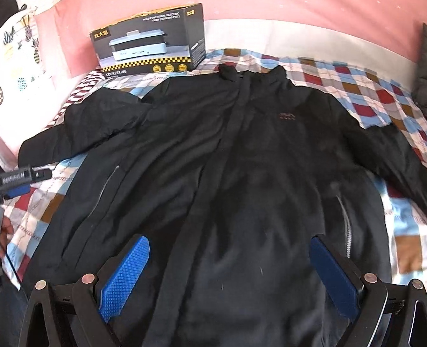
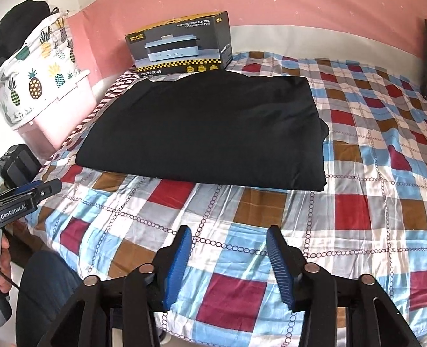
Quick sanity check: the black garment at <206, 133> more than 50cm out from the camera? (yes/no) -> No
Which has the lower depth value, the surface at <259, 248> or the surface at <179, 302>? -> surface at <179, 302>
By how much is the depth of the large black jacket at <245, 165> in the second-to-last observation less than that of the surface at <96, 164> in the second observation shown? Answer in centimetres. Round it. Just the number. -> 12
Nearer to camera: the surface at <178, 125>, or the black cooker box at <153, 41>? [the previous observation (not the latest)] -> surface at <178, 125>
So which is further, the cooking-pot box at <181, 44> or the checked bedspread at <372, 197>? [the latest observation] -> cooking-pot box
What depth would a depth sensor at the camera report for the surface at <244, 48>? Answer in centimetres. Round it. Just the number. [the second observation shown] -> 78
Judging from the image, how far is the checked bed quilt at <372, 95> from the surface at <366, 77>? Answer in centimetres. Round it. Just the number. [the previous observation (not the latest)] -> 13
